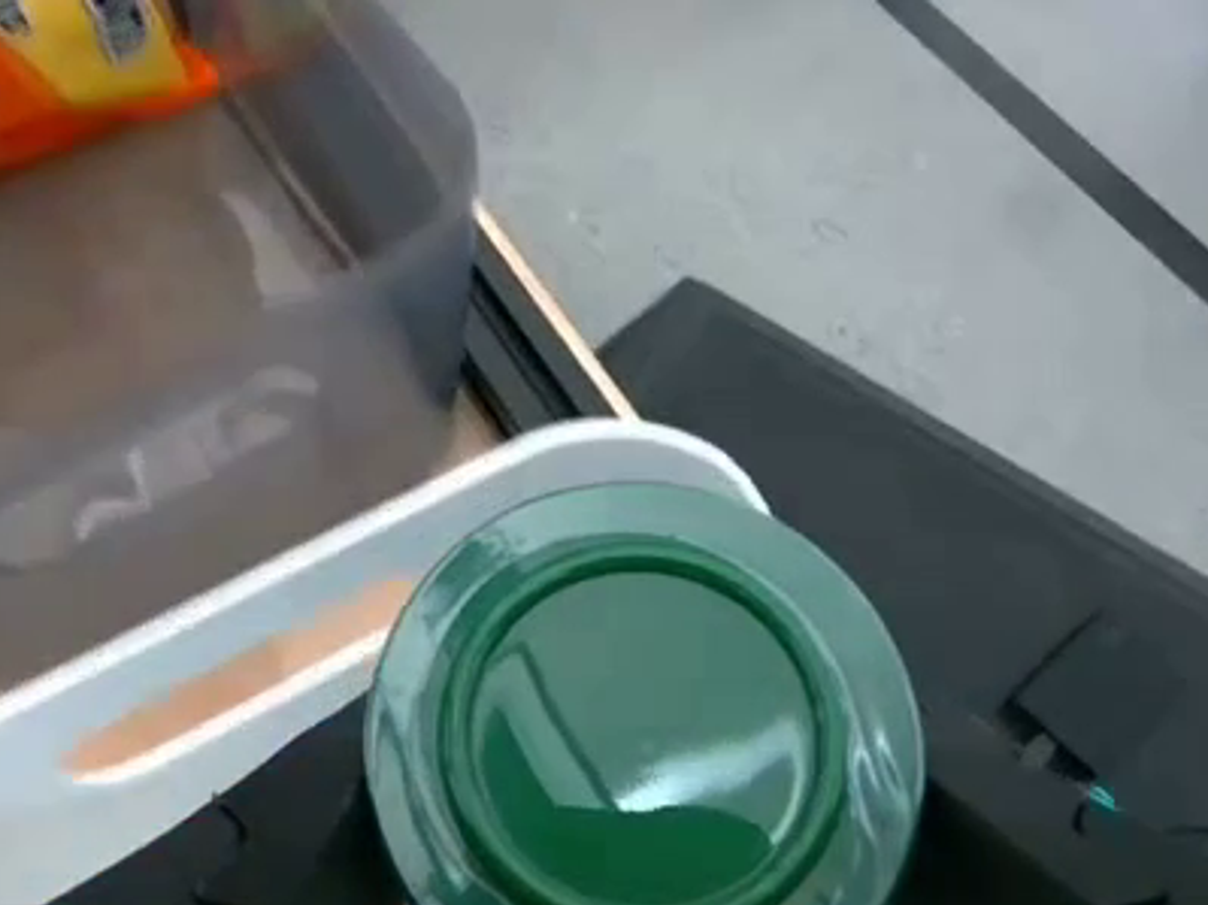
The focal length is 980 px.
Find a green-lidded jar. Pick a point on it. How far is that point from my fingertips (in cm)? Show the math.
Where the fingertips would meet: pixel (608, 718), depth ≈ 10.9 cm
Green-lidded jar: pixel (637, 755), depth ≈ 7.4 cm
Forward = object depth - fingertip depth = 7.4 - 10.9 = -3.5 cm
Right of the fingertips ≈ -0.1 cm
Down from the fingertips ≈ -0.3 cm
Total distance = sqrt(forward^2 + right^2 + down^2) = sqrt((-3.5)^2 + (-0.1)^2 + (-0.3)^2) = 3.5 cm
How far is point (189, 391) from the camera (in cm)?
14.1
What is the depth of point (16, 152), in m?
0.25
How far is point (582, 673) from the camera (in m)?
0.08
